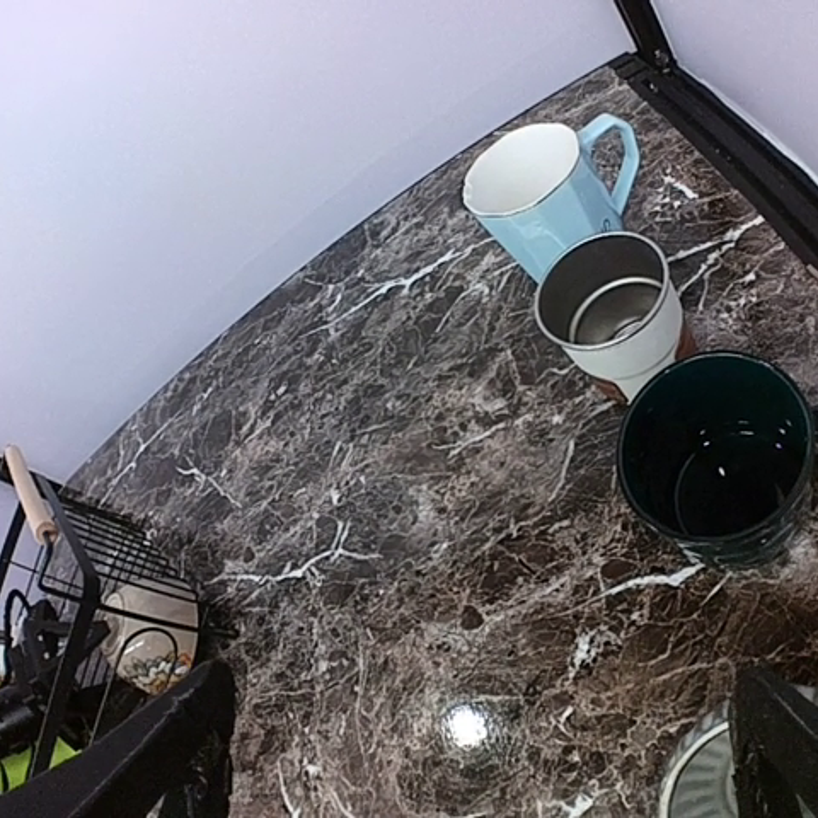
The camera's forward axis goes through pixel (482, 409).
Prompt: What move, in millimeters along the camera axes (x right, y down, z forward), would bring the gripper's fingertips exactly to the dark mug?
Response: (134, -31, 208)

